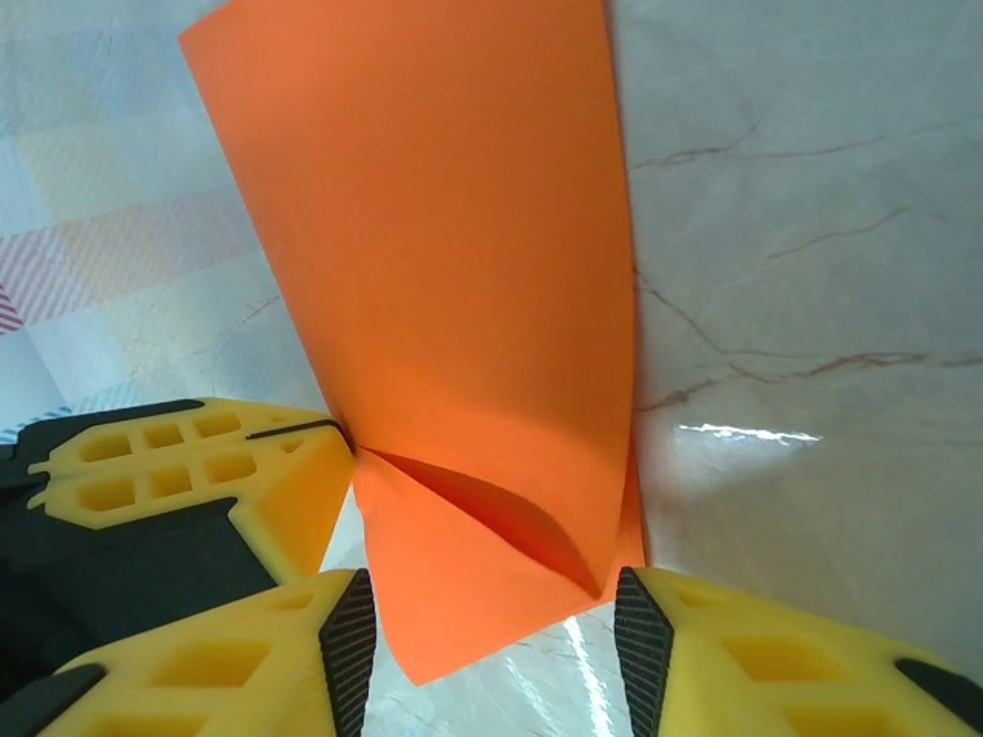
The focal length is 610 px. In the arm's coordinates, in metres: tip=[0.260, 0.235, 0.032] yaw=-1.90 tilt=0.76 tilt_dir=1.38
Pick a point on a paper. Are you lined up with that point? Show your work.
Paper: pixel (424, 149)
Where the gripper would land if lowered vertically: (576, 522)
Gap right in the picture ~ -0.033 m
Gap up in the picture ~ 0.059 m
Picture right, in the arm's axes = (cos(yaw), sin(yaw)) = (cos(-1.90), sin(-1.90)) = (-0.323, -0.946)
Picture up, in the arm's axes = (-sin(yaw), cos(yaw)) = (0.946, -0.323)
Move = gap right * picture right + gap up * picture up = -0.033 * (-0.323, -0.946) + 0.059 * (0.946, -0.323) = (0.066, 0.012) m
Goal = tip + move = (0.260, 0.235) + (0.066, 0.012) = (0.326, 0.247) m
Distance to move = sqrt(0.066**2 + 0.012**2) = 0.067 m
Lined up (within 0.02 m)? 0.067 >= 0.02, so no
